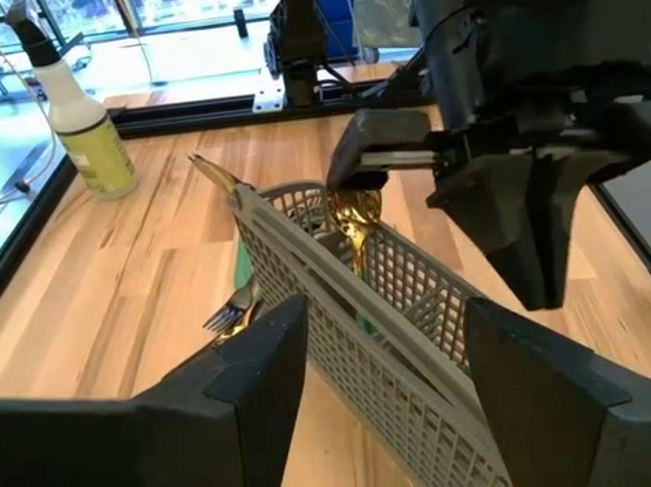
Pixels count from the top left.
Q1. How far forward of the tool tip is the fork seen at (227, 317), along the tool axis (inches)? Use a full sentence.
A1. The forward distance from the fingertips along the approach axis to the fork seen at (227, 317) is 12.0 inches.

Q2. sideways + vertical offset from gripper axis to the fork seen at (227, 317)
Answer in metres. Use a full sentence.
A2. The sideways and vertical offset from the gripper's axis to the fork seen at (227, 317) is 0.123 metres left and 0.170 metres down.

